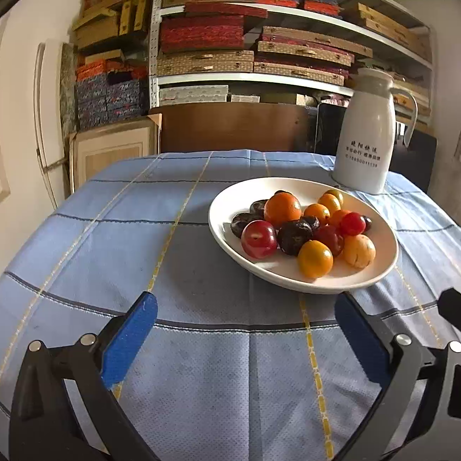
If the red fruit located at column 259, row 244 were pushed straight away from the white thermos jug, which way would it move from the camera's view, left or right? left
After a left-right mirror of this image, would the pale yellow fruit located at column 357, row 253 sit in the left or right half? left
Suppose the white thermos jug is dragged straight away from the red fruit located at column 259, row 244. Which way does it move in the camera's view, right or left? right
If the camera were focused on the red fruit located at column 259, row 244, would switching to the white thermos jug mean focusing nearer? no
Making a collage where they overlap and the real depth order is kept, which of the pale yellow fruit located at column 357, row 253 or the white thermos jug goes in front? the pale yellow fruit
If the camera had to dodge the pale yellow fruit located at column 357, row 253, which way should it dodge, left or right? left
